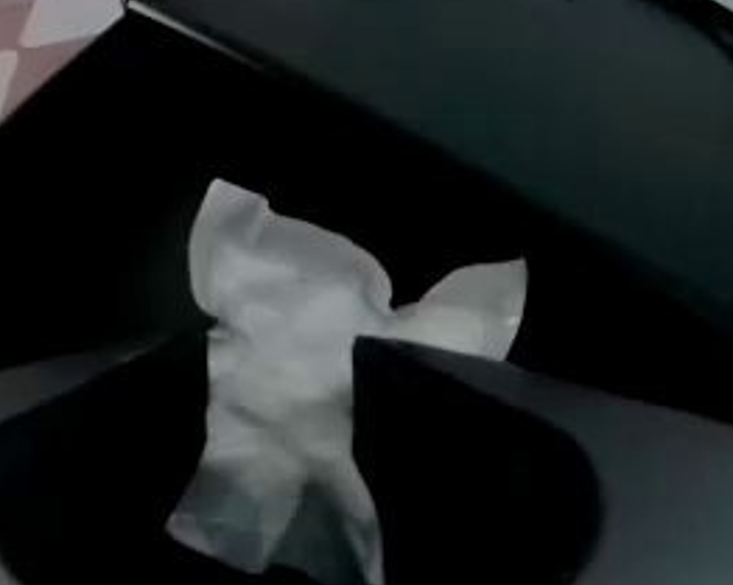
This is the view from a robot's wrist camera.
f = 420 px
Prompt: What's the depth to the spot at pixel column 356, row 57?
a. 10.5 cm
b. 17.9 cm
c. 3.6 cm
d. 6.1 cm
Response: a.

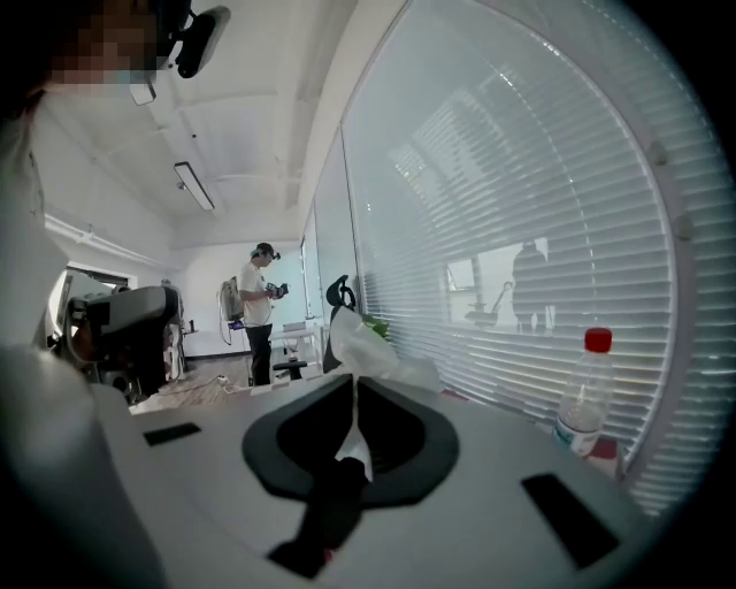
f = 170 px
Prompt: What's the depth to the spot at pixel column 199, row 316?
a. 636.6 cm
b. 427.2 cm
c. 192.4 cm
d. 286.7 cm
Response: d.

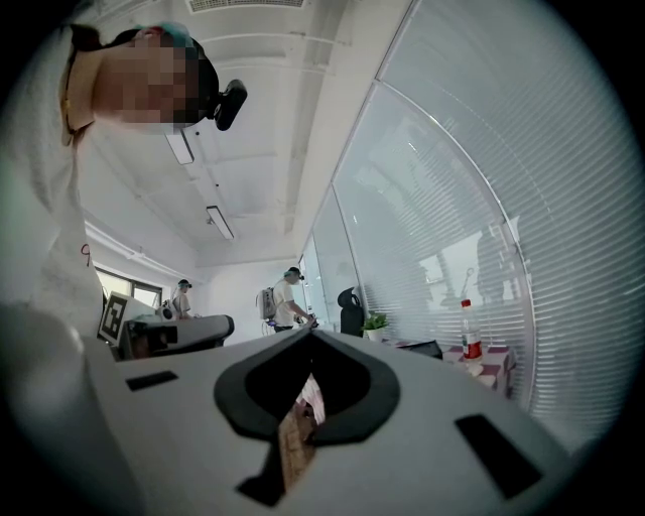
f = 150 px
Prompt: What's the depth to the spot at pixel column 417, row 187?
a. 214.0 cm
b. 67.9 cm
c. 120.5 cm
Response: b.

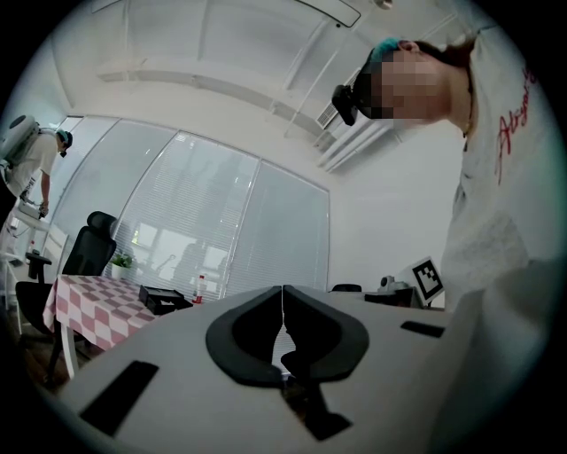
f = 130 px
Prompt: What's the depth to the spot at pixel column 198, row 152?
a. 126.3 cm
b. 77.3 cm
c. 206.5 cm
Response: a.

